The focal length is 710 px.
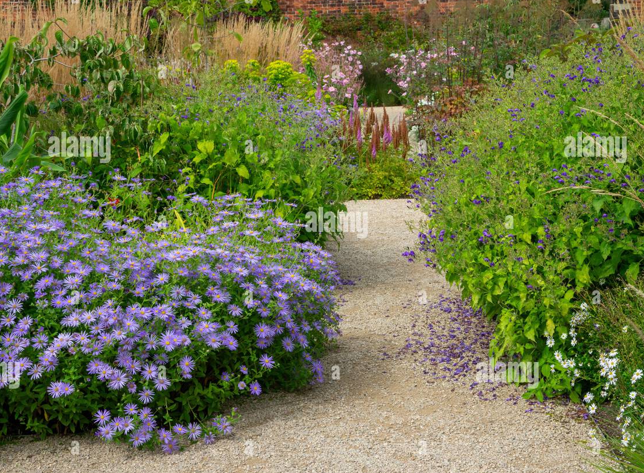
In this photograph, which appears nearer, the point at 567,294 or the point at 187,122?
the point at 567,294

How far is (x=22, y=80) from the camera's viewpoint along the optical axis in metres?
5.89

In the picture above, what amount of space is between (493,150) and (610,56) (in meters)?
0.96

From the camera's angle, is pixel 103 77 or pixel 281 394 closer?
pixel 281 394

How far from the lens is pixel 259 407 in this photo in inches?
138

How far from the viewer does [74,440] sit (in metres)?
3.13

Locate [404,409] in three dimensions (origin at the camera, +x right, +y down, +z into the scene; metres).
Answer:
(0.41, 0.86, 3.49)

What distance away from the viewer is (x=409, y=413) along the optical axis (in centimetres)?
346

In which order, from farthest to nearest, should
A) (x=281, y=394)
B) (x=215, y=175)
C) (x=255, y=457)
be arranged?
(x=215, y=175), (x=281, y=394), (x=255, y=457)

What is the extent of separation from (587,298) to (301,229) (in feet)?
8.54

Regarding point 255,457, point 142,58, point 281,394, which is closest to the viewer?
point 255,457

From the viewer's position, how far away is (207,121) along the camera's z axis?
5.65m

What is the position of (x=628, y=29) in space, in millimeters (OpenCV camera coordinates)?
(2497, -1694, 5791)

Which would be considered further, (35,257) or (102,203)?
(102,203)

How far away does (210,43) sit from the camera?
358 inches

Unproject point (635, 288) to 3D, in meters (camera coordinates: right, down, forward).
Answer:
(1.02, 0.17, 2.29)

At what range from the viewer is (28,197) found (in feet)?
12.5

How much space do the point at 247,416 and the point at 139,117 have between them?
3241 mm

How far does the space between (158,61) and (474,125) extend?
11.6ft

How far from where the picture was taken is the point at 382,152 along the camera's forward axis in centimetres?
917

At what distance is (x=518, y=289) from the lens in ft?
11.9

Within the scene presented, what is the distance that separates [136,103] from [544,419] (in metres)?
4.53

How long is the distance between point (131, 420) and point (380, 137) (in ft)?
23.2
